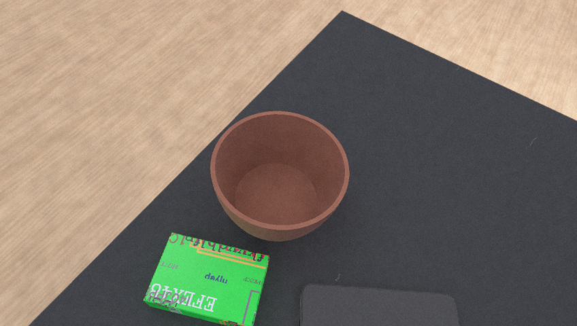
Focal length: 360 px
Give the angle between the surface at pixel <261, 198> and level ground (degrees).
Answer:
0
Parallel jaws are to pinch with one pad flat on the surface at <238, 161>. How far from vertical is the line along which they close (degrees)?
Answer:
74
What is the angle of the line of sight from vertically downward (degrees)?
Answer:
32
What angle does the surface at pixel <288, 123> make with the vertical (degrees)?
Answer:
5
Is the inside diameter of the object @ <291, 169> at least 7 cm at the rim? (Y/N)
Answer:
Y
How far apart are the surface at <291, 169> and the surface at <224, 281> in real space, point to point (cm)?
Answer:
15
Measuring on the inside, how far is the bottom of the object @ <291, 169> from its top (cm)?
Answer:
7
